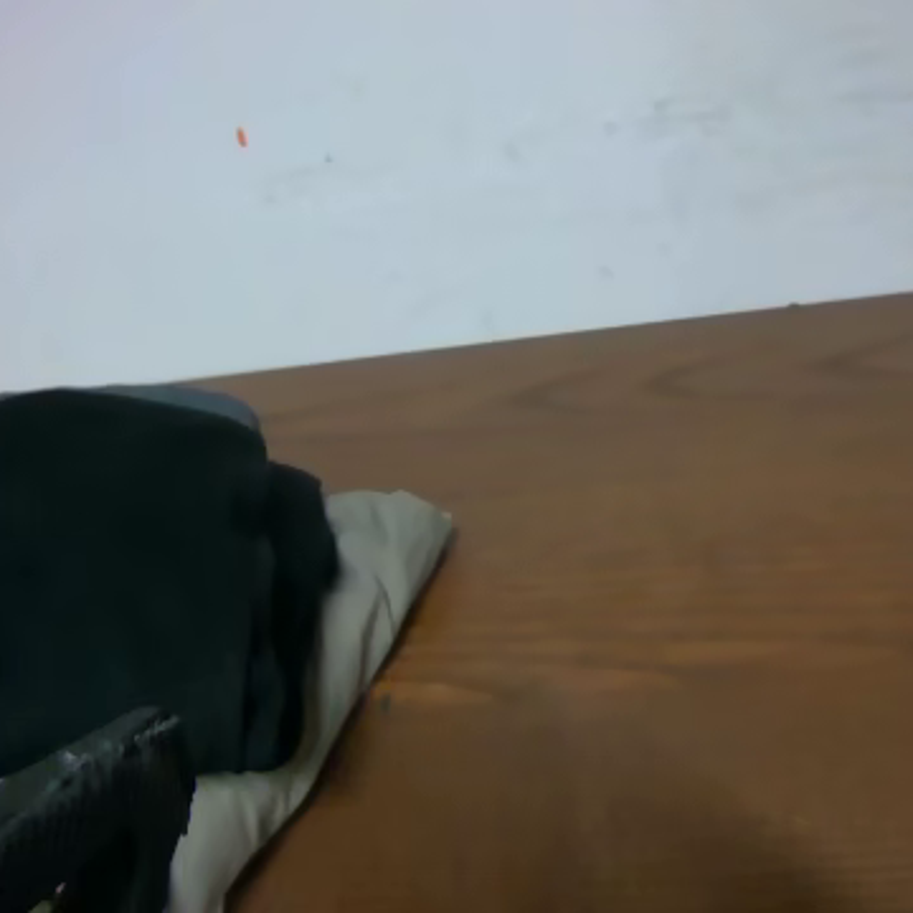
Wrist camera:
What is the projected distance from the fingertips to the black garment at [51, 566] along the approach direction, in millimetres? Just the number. 141
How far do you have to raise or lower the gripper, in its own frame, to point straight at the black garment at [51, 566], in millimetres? 70 down
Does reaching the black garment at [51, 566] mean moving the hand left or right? left
